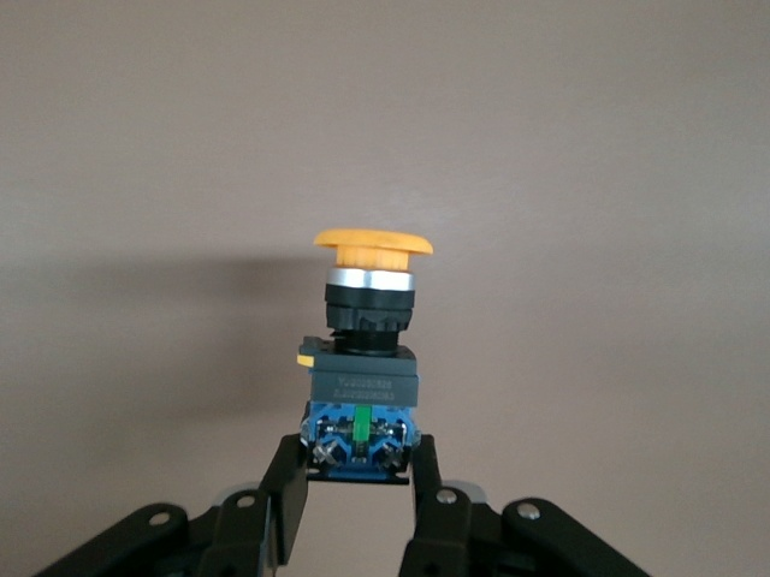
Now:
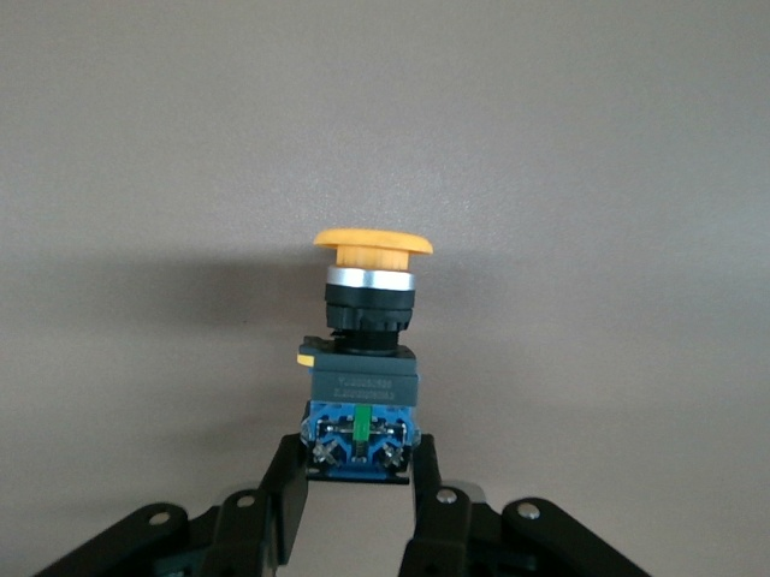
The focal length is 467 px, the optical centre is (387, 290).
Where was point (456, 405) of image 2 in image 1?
[629, 395]
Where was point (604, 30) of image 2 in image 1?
[705, 180]
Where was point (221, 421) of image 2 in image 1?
[505, 413]
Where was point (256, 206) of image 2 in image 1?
[523, 294]
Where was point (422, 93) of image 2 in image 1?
[609, 224]
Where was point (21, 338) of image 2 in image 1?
hidden
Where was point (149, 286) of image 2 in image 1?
[468, 342]
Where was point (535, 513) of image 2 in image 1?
on the gripper
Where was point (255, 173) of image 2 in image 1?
[522, 276]
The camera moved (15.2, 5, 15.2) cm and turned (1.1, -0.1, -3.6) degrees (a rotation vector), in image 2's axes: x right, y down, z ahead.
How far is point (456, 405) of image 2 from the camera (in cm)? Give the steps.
In image 1: (629, 395)
Lens distortion: small
With the camera's turn undone = (629, 395) rotated by (-1.1, 0.1, 3.6) degrees = (624, 420)
Parallax in x = 624 − 456 = 168 px
Pixels from centre = 624 − 387 = 237 px
Depth = (focal length × move right − pixels from centre × move ahead) / parallax = (467 × 15.2 − 237 × 15.2) / 168 = (7098.4 − 3602.4) / 168 = 3496 / 168 = 20.8 cm
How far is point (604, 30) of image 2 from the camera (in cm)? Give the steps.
In image 1: (705, 180)
Lens distortion: small
With the camera's turn undone = (705, 180) rotated by (-1.1, 0.1, 3.6) degrees = (711, 209)
Parallax in y = 209 − 30 = 179 px
Pixels from centre = 209 − 290 = -81 px
Depth = (focal length × move down − pixels from centre × move ahead) / parallax = (467 × 5 − (-81) × 15.2) / 179 = (2335 − (-1231.2)) / 179 = 3566.2 / 179 = 19.9 cm
